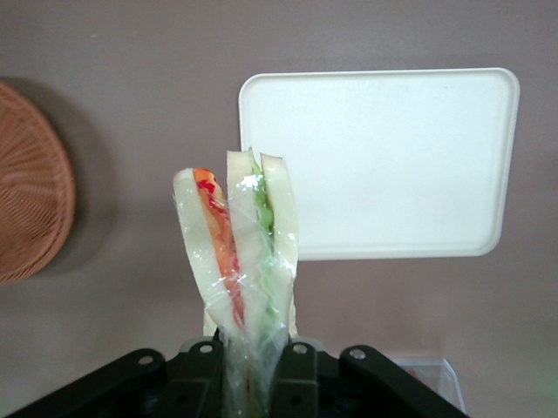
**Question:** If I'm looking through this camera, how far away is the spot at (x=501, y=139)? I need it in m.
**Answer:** roughly 0.475 meters

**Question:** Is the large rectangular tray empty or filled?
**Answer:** The large rectangular tray is empty.

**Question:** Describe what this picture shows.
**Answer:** A black gripper holds a sandwich in clear wrapping above a grey-brown surface, with a pale rectangular tray, part of a round woven item and part of a clear container also in view.

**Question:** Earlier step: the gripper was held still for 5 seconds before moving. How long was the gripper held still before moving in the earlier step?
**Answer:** It was held still for 5 seconds.

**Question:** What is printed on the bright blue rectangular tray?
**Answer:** The rectangular tray is white rather than bright blue, and no print is visible on it.

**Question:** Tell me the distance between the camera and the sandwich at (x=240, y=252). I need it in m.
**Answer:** roughly 0.136 meters

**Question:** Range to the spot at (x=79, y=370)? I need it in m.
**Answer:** roughly 0.579 meters

